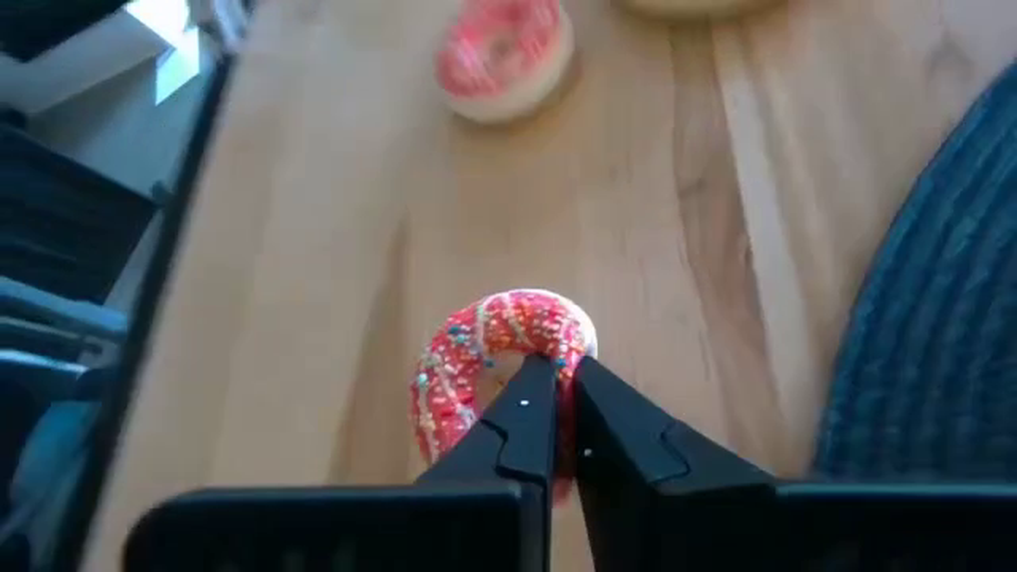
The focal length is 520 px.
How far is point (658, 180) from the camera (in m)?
0.144
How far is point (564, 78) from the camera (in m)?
0.172
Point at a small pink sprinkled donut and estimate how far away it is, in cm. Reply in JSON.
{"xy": [510, 40], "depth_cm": 16.7}
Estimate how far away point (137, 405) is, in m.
0.204
